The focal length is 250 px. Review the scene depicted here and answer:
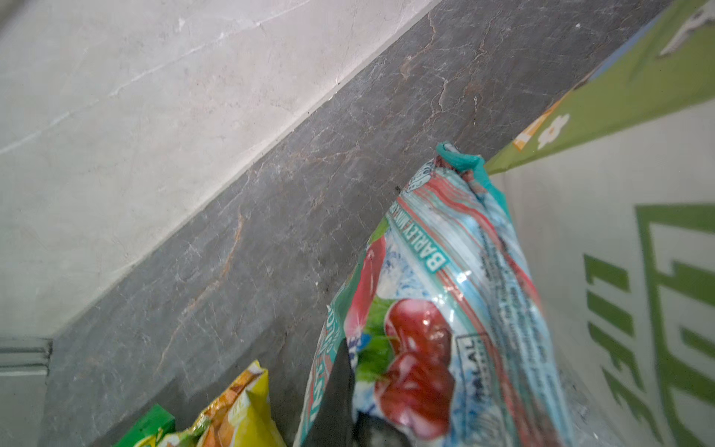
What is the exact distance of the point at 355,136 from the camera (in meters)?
0.291

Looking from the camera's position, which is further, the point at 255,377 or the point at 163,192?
the point at 163,192

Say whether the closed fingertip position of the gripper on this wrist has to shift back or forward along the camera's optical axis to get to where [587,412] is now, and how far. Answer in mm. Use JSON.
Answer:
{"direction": "forward", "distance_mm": 47}

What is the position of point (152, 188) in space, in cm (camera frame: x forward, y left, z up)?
(32.9, 27.0, 2.7)

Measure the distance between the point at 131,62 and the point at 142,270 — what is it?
0.810 feet

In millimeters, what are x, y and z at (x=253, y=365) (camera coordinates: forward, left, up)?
(185, 76, -107)

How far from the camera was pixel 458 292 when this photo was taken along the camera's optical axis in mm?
70

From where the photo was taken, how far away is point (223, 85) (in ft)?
0.970

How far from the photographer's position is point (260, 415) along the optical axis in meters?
0.173

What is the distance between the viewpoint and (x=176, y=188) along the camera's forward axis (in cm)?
34.3

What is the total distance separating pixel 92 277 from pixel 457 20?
1.959ft

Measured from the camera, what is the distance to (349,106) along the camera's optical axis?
313 mm

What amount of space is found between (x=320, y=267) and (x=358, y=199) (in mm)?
73

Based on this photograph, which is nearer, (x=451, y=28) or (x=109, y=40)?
(x=109, y=40)

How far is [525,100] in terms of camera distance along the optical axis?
228 millimetres

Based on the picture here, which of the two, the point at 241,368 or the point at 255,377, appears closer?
the point at 255,377

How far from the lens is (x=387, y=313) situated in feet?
0.245

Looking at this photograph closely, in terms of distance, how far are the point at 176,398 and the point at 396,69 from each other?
1.345 feet

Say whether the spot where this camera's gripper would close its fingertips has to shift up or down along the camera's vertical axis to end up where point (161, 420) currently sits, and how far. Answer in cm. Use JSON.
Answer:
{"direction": "down", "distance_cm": 12.1}

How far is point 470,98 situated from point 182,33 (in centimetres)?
29.6

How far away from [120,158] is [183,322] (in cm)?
19.2

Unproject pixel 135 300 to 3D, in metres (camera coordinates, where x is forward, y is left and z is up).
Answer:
(0.327, 0.291, -0.110)

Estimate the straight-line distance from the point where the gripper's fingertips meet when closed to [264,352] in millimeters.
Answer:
173

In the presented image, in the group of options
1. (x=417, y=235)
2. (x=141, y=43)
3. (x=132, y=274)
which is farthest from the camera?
(x=132, y=274)

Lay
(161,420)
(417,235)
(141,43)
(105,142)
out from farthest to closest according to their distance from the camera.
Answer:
(105,142)
(141,43)
(161,420)
(417,235)

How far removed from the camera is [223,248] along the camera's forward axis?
30.2 cm

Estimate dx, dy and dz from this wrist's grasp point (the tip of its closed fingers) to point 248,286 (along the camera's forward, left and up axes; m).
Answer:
(0.172, 0.115, -0.024)
